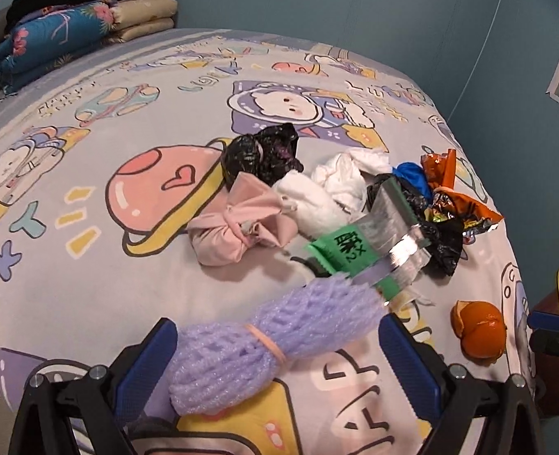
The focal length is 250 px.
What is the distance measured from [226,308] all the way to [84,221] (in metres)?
0.158

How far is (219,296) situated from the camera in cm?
16.3

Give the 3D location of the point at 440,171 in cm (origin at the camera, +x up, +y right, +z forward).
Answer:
(7.3, 19.6, 26.0)

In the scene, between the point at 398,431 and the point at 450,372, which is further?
the point at 398,431

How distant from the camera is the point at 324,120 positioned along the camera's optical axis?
0.390m

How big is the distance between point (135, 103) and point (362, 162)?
39.1 cm

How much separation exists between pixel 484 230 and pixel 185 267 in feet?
0.927

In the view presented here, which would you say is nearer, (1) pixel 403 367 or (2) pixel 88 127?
(1) pixel 403 367

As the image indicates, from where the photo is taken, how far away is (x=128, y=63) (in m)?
0.561

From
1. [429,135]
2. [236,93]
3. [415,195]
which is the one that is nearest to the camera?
[415,195]

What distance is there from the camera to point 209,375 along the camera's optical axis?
3.78 inches

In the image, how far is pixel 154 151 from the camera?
267 millimetres

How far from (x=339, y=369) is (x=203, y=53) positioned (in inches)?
34.84

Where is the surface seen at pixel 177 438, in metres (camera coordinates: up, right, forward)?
(-0.116, -0.058, 0.096)

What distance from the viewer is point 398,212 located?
0.162 m

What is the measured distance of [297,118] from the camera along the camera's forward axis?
14.93 inches

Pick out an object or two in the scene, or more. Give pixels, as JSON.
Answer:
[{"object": "purple foam net", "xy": [272, 342]}]

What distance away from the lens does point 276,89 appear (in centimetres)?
46.0
